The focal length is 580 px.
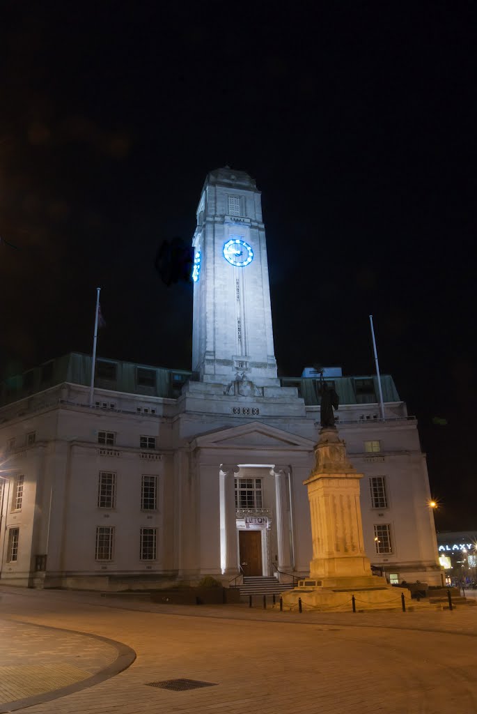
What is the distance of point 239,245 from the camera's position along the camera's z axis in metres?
54.7

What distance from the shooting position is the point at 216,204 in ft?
184

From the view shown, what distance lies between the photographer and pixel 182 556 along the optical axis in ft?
140

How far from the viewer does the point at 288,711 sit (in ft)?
24.3

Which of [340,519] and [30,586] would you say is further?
[30,586]

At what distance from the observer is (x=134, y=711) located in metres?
7.33

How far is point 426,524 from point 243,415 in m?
17.5

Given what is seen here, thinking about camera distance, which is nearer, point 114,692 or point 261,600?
point 114,692

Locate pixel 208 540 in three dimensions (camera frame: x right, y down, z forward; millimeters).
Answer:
(-2159, 13227, 41562)

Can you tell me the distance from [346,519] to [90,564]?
22.9 meters

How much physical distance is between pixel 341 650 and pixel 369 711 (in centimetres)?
541

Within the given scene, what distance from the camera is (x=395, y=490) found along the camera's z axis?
48281mm

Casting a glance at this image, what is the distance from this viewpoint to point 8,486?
1754 inches

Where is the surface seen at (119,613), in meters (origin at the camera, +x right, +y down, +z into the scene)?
(-4.63, 9.98, 22.42)

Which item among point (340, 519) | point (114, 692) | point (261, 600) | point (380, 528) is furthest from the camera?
point (380, 528)

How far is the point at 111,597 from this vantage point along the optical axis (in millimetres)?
31516

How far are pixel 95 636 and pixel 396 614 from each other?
37.0 ft

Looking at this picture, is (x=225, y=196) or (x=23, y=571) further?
(x=225, y=196)

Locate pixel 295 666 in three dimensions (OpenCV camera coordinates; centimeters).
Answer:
(104, 566, 1054)

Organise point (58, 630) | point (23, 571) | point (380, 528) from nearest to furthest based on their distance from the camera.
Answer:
point (58, 630) → point (23, 571) → point (380, 528)

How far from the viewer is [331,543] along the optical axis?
24.7 m

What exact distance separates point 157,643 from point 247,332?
39.2 metres

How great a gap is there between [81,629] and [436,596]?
1946cm
